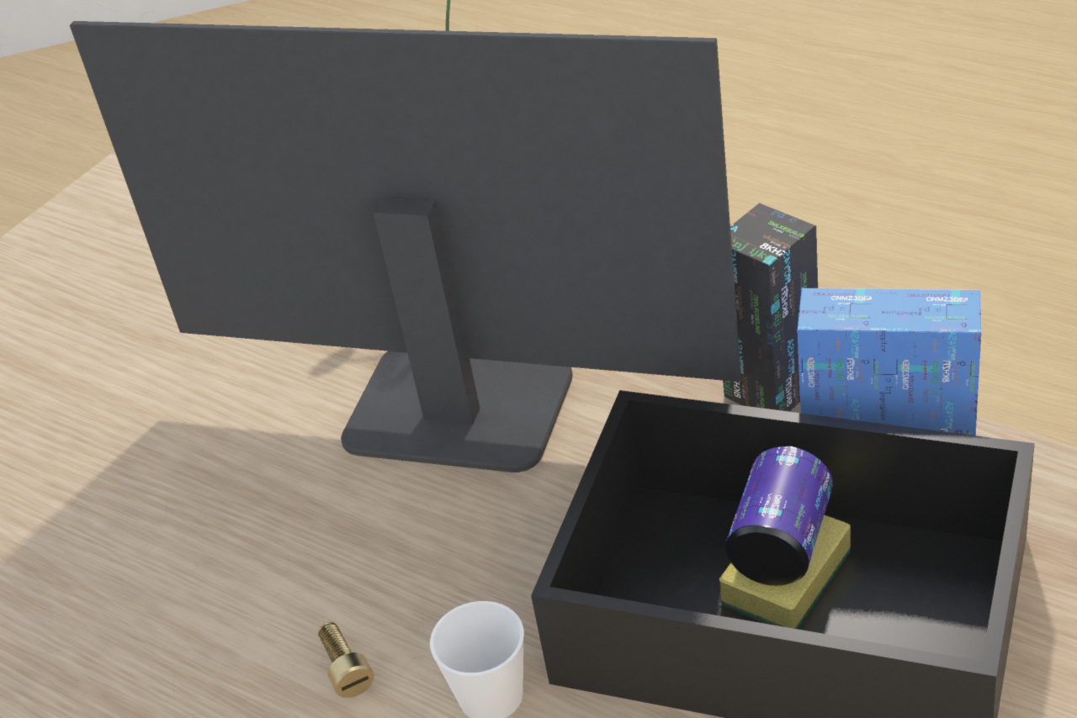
The estimated depth of the monitor @ (433, 211) from the camera is 1.56 meters.
From the lens, the cup @ (481, 650) is about 1.46 meters away.
The spot at pixel (920, 602) is at a depth of 1.47 meters.
The range from the camera to the bolt @ (345, 663) is 1.46 meters.
The box @ (770, 304) sits 1.57 meters from the camera.
